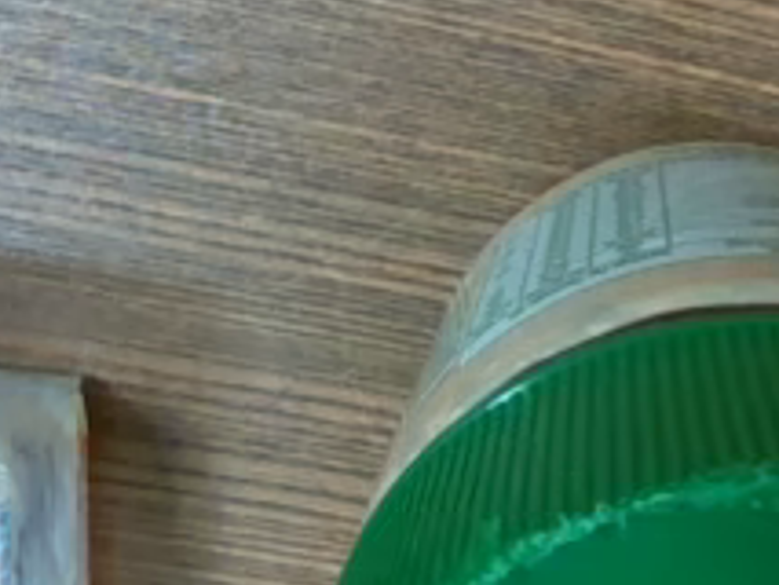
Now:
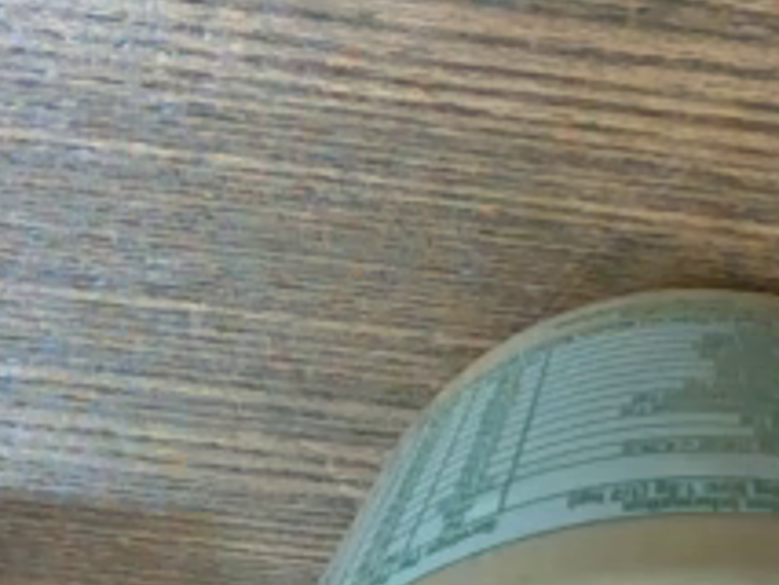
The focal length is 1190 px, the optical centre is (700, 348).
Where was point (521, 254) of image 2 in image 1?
[497, 76]
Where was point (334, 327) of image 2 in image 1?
[333, 127]
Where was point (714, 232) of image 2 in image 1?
[659, 70]
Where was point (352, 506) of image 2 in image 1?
[335, 287]
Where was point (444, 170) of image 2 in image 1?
out of view
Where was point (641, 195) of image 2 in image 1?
[602, 34]
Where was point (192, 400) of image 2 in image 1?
[203, 182]
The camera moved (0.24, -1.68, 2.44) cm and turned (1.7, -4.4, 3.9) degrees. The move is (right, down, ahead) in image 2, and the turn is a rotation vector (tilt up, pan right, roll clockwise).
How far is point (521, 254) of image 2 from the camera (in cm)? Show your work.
In image 1: (497, 76)
Lens distortion: small
Corrected for the turn = (497, 76) rotated by (-1.7, 4.4, -3.9) degrees = (574, 127)
Disparity in y = 127 - 254 = -127 px
Pixels from centre = 127 - 348 = -221 px
Depth = (focal length × move down - pixels from centre × move ahead) / disparity = (1190 × (-1.68) - (-221) × 2.44) / (-127) = (-1999.2 - (-539.24)) / (-127) = -1459.96 / (-127) = 11.5 cm
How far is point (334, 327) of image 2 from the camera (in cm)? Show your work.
In image 1: (333, 127)
Lens distortion: small
Corrected for the turn = (333, 127) rotated by (-1.7, 4.4, -3.9) degrees = (420, 189)
Disparity in y = 189 - 327 = -138 px
Pixels from centre = 189 - 348 = -159 px
Depth = (focal length × move down - pixels from centre × move ahead) / disparity = (1190 × (-1.68) - (-159) × 2.44) / (-138) = (-1999.2 - (-387.96)) / (-138) = -1611.24 / (-138) = 11.7 cm
